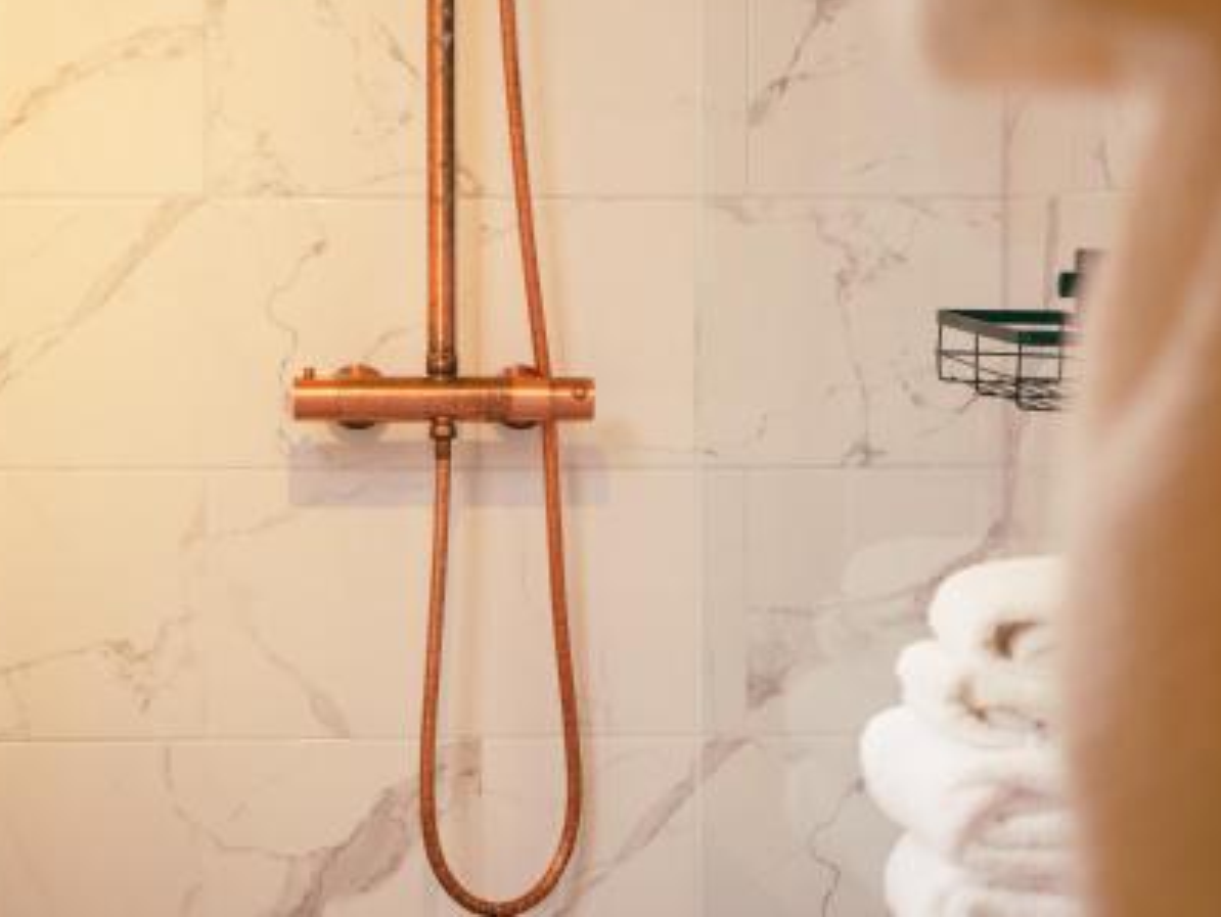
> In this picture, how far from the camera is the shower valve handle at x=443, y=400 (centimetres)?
286.8 centimetres
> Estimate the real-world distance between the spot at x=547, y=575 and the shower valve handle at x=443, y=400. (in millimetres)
278 millimetres
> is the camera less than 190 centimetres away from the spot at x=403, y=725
no
